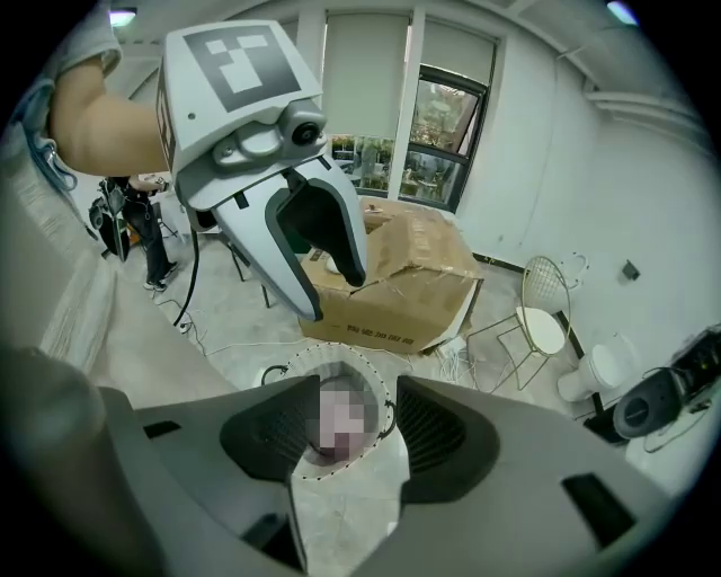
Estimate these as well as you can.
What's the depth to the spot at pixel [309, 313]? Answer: approx. 0.112 m
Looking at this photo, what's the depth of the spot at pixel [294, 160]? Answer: approx. 0.093 m
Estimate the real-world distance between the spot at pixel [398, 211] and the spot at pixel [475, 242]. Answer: approx. 1.344 m
